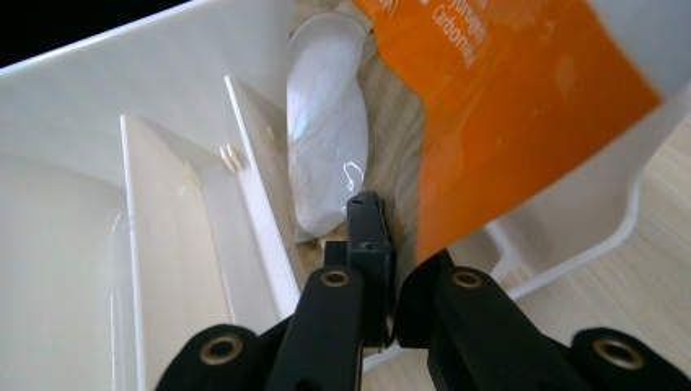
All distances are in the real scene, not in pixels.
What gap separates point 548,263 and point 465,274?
108 millimetres

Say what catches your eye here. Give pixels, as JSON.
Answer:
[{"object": "orange bag", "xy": [506, 105]}, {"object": "clear pouch", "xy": [326, 123]}]

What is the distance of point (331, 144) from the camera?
0.124 m

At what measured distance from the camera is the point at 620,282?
5.98 inches

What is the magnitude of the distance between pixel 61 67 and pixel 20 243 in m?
0.075

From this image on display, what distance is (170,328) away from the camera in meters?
0.121

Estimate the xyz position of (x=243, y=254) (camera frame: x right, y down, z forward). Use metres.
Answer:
(-0.052, 0.031, 0.183)

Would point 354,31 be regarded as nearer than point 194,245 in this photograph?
Yes

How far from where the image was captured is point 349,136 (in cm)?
11.8

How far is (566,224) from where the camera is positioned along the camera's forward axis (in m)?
0.149

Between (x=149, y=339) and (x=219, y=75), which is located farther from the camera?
(x=219, y=75)

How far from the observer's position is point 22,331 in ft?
0.435

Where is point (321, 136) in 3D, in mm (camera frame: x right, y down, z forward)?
(-8, -21, 128)

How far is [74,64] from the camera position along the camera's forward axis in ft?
0.459

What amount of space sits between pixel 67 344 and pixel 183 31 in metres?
0.139

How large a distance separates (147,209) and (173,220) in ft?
0.059

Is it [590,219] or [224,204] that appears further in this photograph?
[224,204]

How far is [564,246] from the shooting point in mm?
149
